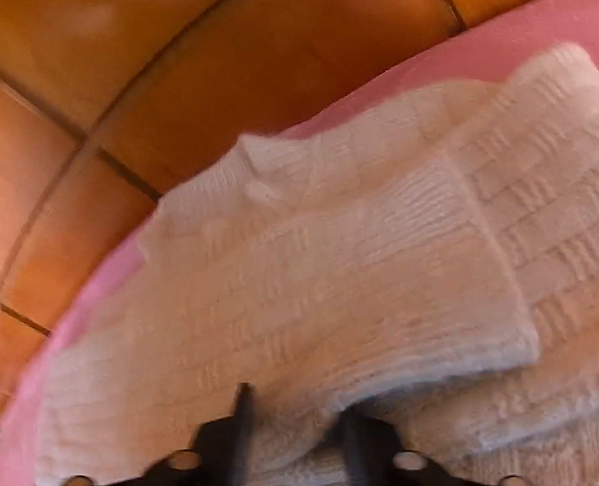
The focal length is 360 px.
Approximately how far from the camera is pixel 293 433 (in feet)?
0.351

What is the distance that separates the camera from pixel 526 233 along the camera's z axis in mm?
110

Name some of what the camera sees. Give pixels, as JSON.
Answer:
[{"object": "sweater", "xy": [409, 243]}]

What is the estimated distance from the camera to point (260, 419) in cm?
11.5

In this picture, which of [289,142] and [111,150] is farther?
[111,150]

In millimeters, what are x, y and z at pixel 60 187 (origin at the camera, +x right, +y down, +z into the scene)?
(-298, -84, 378)

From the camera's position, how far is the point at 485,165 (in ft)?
0.442

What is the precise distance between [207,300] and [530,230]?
0.162m

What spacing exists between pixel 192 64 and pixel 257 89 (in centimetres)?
7.3

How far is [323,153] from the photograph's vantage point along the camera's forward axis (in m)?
0.223

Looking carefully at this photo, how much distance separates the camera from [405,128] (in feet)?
0.628

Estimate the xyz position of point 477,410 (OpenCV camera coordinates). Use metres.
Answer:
(0.054, 0.048, 0.089)

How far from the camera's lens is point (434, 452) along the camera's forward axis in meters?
0.091

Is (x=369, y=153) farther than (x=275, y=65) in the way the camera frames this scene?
No

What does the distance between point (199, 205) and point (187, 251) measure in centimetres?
4.7

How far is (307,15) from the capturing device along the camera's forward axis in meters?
0.302

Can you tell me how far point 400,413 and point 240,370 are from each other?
7.5cm

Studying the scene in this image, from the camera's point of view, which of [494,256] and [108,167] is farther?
[108,167]
